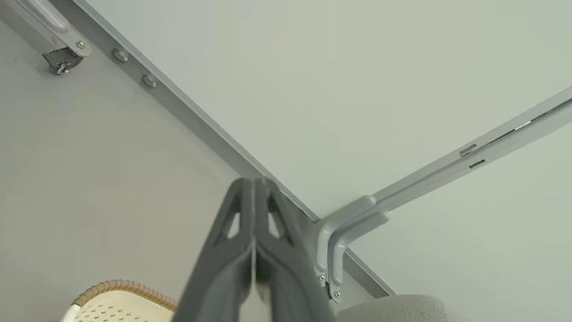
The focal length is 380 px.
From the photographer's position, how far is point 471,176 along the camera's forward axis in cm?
94.9

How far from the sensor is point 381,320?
28.10 inches

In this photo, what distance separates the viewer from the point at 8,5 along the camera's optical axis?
0.62 meters

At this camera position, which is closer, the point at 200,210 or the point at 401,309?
the point at 401,309

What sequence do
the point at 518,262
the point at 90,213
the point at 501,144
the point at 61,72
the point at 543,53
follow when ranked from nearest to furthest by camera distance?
1. the point at 90,213
2. the point at 61,72
3. the point at 543,53
4. the point at 501,144
5. the point at 518,262

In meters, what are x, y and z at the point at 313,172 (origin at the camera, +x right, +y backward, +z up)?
(0.068, -0.969, -0.031)

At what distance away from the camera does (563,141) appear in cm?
87.9

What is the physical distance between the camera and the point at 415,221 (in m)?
1.04

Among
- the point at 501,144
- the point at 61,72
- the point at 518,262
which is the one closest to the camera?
the point at 61,72

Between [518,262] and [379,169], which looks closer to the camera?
[379,169]

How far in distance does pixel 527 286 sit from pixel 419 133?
64.4cm

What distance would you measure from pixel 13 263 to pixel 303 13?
643 mm

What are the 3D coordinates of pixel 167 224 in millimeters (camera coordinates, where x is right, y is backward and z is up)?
(-229, -716, -123)

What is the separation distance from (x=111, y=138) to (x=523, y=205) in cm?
97.8

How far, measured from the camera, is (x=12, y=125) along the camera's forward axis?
1.848 ft

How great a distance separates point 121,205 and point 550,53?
0.86 m

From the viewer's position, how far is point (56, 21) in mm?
639

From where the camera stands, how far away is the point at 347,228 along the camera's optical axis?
3.461 ft

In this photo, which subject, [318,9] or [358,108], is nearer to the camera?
[318,9]

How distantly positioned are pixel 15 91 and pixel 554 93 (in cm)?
102.7

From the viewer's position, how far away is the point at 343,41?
0.77 meters

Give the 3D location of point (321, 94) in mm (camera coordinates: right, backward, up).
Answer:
(77, -840, 145)

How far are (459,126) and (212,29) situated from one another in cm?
57.2
